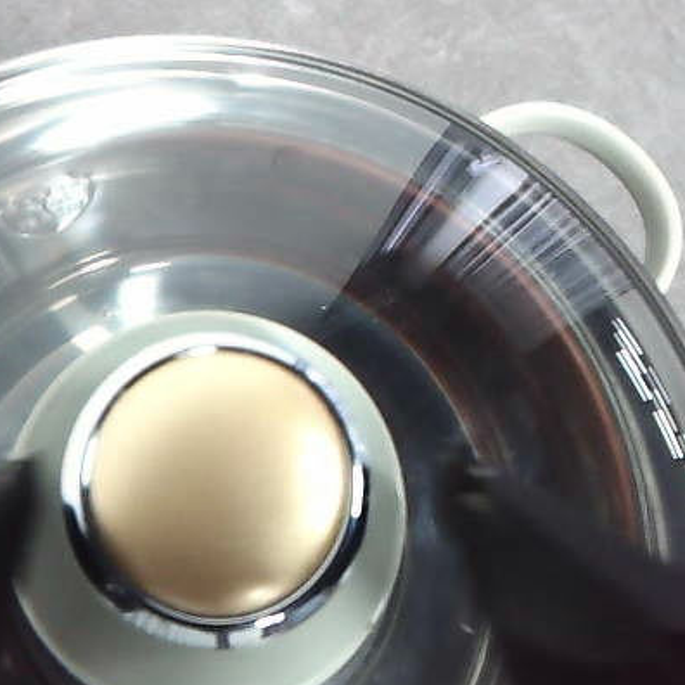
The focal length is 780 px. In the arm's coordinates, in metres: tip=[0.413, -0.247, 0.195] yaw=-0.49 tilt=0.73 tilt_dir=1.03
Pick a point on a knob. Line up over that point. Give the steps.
Knob: at (215, 481)
Spot straight below the gripper: (240, 476)
Offset right in the image: about -0.004 m
Offset up in the image: about -0.002 m
Image right, in the arm's axes = (cos(yaw), sin(yaw)) = (cos(-0.49), sin(-0.49)) = (0.882, -0.471)
Image up, in the arm's axes = (-sin(yaw), cos(yaw)) = (0.471, 0.882)
Move = offset right * image right + offset up * image up = -0.004 * (0.882, -0.471) + (-0.002) * (0.471, 0.882) = (-0.004, 0.000) m
Goal = tip + move = (0.413, -0.247) + (-0.004, 0.000) = (0.409, -0.247) m
Distance to move = sqrt((-0.004)^2 + 0.000^2) = 0.004 m
Lined up already (within 0.02 m)? 0.004 < 0.02, so yes
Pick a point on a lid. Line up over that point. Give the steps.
Lid: at (192, 213)
Spot straight below the gripper: (240, 476)
Offset right in the image: about -0.011 m
Offset up in the image: about 0.084 m
Image right, in the arm's axes = (cos(yaw), sin(yaw)) = (cos(-0.49), sin(-0.49)) = (0.882, -0.471)
Image up, in the arm's axes = (-sin(yaw), cos(yaw)) = (0.471, 0.882)
Move = offset right * image right + offset up * image up = -0.011 * (0.882, -0.471) + 0.084 * (0.471, 0.882) = (0.030, 0.079) m
Goal = tip + move = (0.413, -0.247) + (0.030, 0.079) = (0.443, -0.168) m
Distance to move = sqrt(0.030^2 + 0.079^2) = 0.085 m
Lined up already (within 0.02 m)? 0.085 >= 0.02, so no
